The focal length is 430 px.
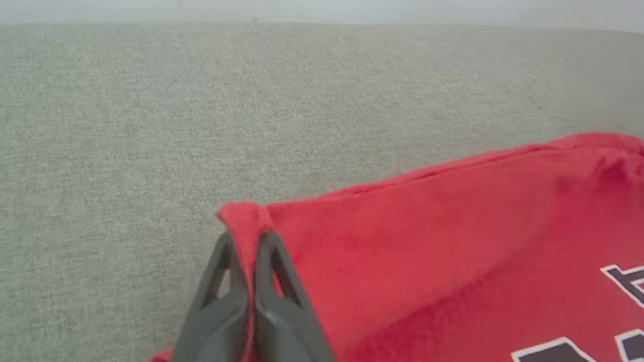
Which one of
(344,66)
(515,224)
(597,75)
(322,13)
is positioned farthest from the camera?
(322,13)

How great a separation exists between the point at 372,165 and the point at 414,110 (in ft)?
0.233

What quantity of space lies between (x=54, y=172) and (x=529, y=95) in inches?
13.38

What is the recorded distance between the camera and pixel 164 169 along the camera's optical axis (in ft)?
0.645

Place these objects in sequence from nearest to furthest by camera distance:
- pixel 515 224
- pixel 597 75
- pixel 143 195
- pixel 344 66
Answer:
pixel 143 195 < pixel 515 224 < pixel 344 66 < pixel 597 75

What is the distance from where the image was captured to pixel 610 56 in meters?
0.500

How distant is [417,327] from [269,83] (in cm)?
16.9

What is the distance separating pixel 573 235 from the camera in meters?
0.263

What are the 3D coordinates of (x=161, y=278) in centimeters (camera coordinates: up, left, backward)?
(-3.8, 6.3, -15.9)

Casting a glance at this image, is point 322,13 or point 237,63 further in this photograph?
point 322,13

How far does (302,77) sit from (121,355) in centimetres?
21.2

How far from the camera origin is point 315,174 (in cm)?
22.8

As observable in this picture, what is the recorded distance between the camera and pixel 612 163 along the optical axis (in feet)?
1.013

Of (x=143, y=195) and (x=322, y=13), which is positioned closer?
(x=143, y=195)

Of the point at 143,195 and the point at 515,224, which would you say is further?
the point at 515,224

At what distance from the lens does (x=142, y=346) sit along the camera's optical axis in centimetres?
13.9

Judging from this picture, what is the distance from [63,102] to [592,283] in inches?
11.55

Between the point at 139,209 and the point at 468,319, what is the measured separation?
0.512ft

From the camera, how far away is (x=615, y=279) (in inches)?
9.80

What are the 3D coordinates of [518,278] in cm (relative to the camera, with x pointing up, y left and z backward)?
(-4.9, -9.6, -22.8)

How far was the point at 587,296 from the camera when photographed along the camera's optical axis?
0.234 metres

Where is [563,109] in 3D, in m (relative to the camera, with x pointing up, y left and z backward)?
(0.053, -0.181, -0.367)

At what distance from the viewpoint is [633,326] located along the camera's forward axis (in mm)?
230
